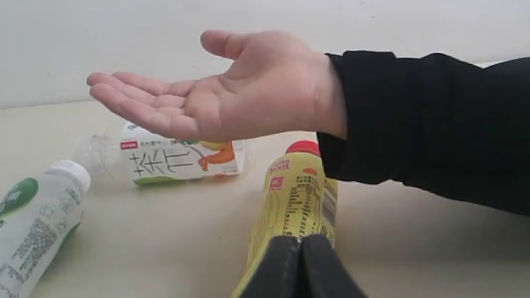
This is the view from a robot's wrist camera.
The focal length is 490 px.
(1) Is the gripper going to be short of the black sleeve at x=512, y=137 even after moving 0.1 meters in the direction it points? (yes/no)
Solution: Yes.
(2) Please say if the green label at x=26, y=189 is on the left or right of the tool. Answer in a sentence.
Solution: Compared with the jaws, the green label at x=26, y=189 is off to the left.
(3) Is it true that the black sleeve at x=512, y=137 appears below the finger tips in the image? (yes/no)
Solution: No.
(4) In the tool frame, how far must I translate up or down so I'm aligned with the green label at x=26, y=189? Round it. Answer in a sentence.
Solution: The TCP, moving up or down in the tool frame to center on the green label at x=26, y=189, needs to go 0.11 meters down.
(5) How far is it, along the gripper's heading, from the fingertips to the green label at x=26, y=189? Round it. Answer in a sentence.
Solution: Moving straight along its axis, the tool tip reaches the level of the green label at x=26, y=189 after 0.27 meters.
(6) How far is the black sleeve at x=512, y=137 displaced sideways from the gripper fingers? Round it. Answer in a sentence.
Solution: The left-right offset of the black sleeve at x=512, y=137 with respect to the end effector is 0.13 meters to the right.
